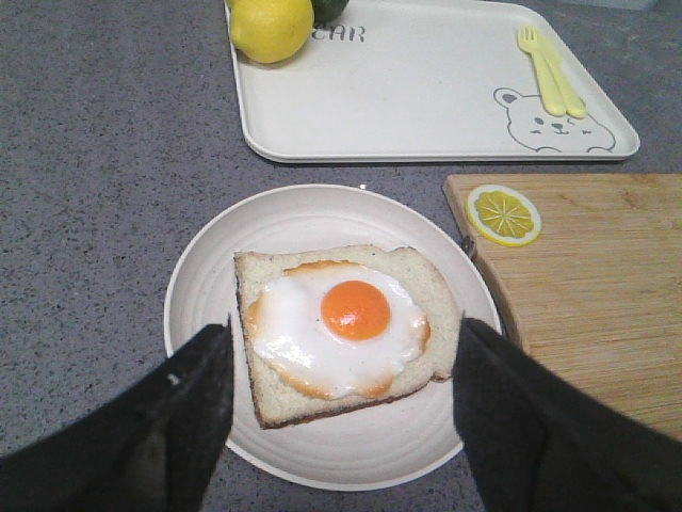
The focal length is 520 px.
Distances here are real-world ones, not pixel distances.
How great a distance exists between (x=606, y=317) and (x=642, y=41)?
0.487m

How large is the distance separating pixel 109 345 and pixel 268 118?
0.224m

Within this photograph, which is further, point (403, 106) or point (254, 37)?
point (403, 106)

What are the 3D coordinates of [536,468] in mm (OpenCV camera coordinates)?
(30, 36, 80)

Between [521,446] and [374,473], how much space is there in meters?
0.203

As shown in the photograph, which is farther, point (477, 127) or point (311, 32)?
point (311, 32)

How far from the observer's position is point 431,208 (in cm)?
41.3

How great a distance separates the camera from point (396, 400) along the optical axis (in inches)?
11.96

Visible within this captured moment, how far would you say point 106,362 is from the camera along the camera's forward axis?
0.949ft

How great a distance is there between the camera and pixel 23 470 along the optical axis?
0.064 meters

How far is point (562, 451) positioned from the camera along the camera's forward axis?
74 mm

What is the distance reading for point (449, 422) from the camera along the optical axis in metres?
0.294

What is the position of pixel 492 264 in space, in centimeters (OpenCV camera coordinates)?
(10.6, 2.2, 36.6)

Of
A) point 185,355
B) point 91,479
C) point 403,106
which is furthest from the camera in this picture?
point 403,106

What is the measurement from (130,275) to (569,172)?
1.237ft

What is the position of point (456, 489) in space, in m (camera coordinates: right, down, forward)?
(0.061, 0.137, 0.282)

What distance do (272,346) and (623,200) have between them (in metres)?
0.325

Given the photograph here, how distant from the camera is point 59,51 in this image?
0.446 m

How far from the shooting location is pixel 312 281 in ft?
1.039

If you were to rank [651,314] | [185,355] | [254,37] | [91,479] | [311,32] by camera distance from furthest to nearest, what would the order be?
[311,32], [254,37], [651,314], [185,355], [91,479]

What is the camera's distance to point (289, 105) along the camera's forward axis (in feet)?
1.496

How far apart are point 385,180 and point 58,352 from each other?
0.257 m

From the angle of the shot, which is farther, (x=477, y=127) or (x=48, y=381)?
(x=477, y=127)
